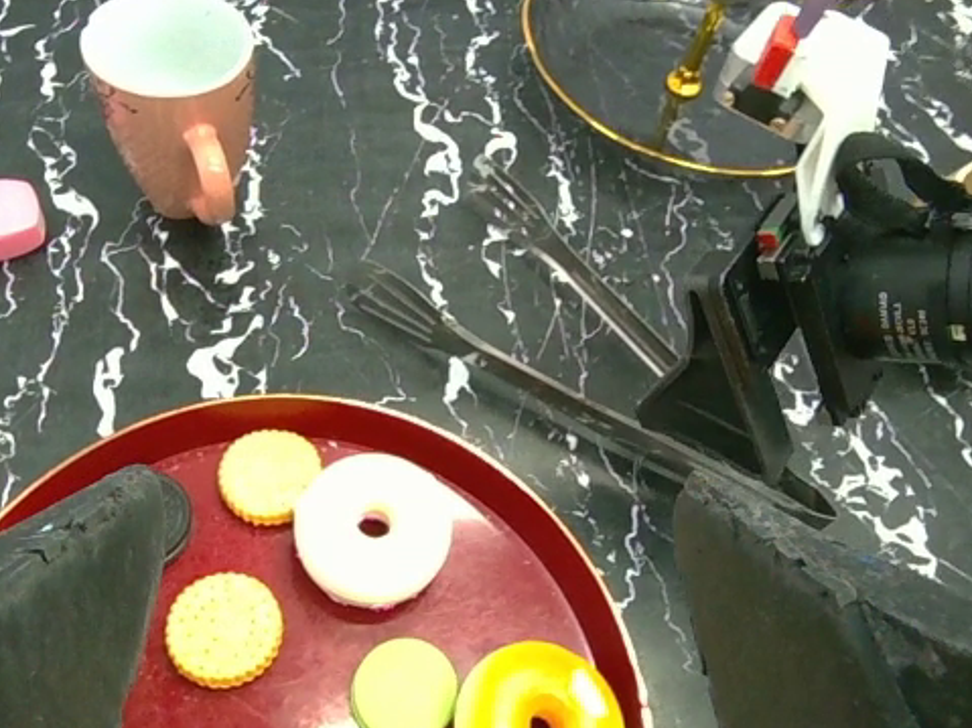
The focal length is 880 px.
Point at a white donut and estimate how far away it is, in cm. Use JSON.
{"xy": [372, 528], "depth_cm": 40.1}
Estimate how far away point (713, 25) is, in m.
0.583
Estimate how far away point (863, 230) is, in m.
0.326
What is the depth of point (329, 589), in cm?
37.3
